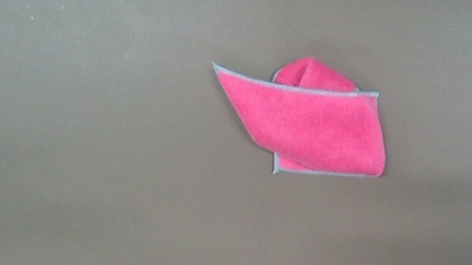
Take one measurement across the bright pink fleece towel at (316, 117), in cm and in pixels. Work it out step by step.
Physical size ~ 15.9 cm
Opposite edges: (244, 124), (377, 113)
Size in the image = sqrt((377 - 244)**2 + (124 - 113)**2) = 133 px
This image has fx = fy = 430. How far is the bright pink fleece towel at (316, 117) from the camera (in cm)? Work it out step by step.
Distance from the camera = focal length * physical size / size in the image = 430 * 15.9 / 133 = 51.4 cm
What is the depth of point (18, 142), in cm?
54.1
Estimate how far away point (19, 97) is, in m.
0.528
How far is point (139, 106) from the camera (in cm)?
53.1
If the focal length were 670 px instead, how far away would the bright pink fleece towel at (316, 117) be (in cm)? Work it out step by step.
Distance from the camera = focal length * physical size / size in the image = 670 * 15.9 / 133 = 80.1 cm
